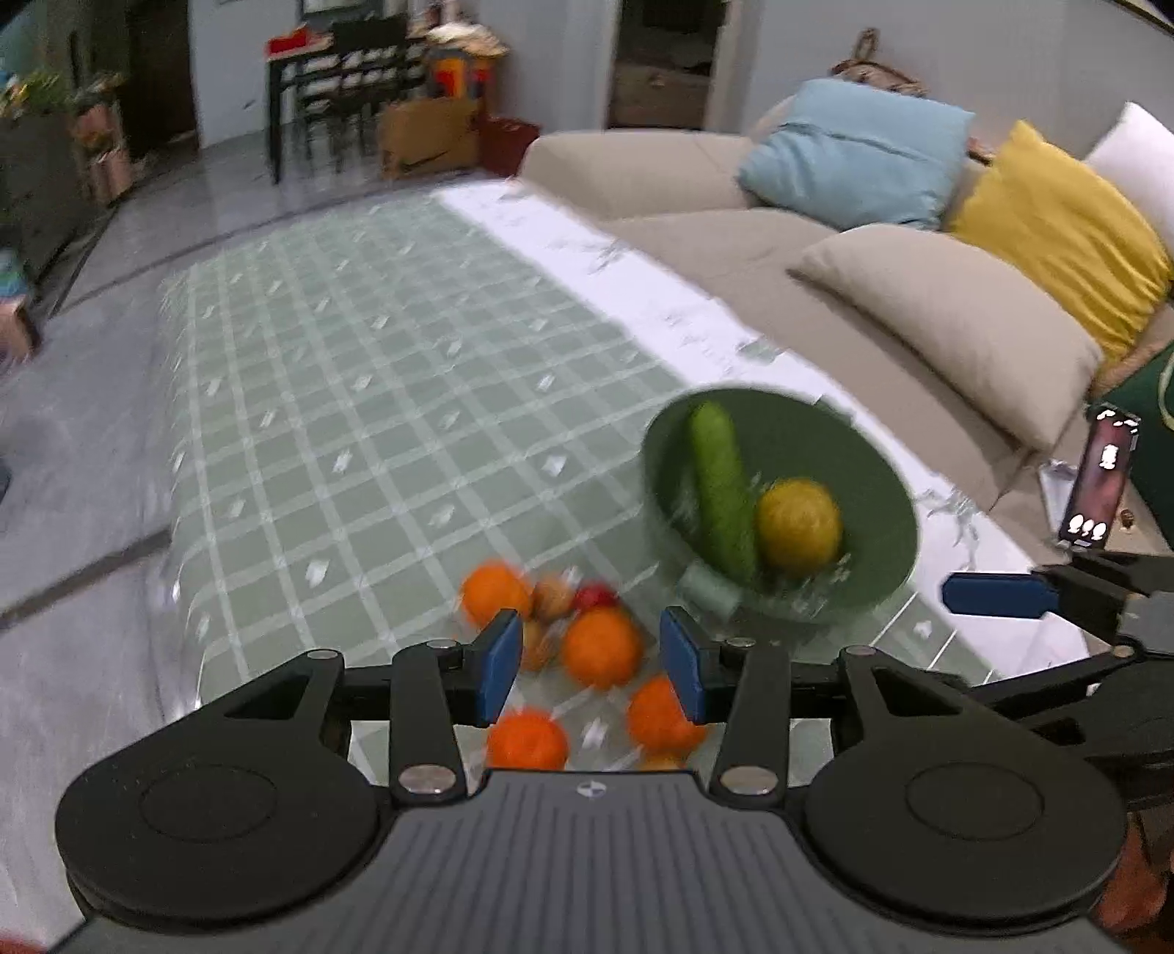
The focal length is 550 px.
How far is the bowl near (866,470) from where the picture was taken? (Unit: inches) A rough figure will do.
From the viewpoint of this photo, the bowl near (866,470) is 14 in away.
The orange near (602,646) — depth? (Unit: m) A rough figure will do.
The orange near (602,646) sits 0.29 m from the camera.
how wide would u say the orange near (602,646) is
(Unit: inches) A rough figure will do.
In reality, the orange near (602,646) is 2 in wide.
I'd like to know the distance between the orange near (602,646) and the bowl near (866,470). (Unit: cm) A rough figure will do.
Going straight from the orange near (602,646) to the bowl near (866,470) covers 23 cm.
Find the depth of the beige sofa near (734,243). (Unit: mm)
From the viewpoint of this photo, the beige sofa near (734,243) is 777 mm away.
